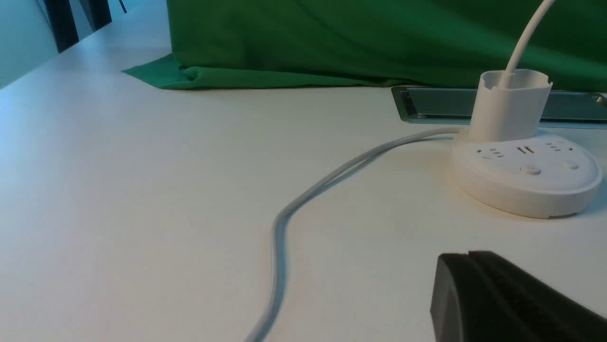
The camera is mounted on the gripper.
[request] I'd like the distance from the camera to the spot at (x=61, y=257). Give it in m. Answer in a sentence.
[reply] The spot at (x=61, y=257) appears at a camera distance of 0.34 metres.
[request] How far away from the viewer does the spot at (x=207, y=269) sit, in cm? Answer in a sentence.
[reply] Relative to the camera, the spot at (x=207, y=269) sits at a depth of 33 centimetres.
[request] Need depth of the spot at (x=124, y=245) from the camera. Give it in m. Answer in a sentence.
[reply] The spot at (x=124, y=245) appears at a camera distance of 0.35 metres.
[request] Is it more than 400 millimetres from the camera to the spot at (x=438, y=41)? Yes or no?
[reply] Yes
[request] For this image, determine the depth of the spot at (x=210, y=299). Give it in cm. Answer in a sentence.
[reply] The estimated depth of the spot at (x=210, y=299) from the camera is 30 centimetres.
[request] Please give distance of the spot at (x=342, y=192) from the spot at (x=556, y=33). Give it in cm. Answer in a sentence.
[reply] In the real scene, the spot at (x=342, y=192) and the spot at (x=556, y=33) are separated by 38 centimetres, point to point.
